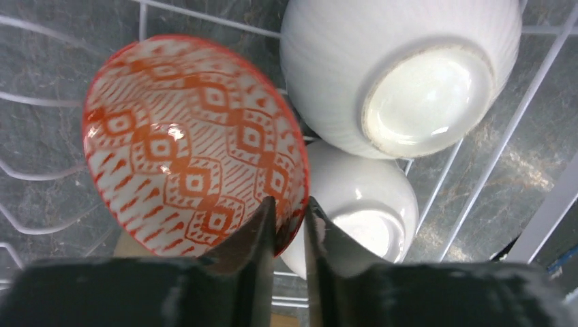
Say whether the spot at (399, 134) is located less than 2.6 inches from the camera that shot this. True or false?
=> False
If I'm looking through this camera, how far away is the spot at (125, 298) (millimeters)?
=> That's 31 millimeters.
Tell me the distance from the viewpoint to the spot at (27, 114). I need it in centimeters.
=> I'd estimate 20.1 centimeters.
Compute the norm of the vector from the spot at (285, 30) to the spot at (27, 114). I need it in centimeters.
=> It comes to 19.1 centimeters.
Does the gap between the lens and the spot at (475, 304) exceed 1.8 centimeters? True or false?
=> True
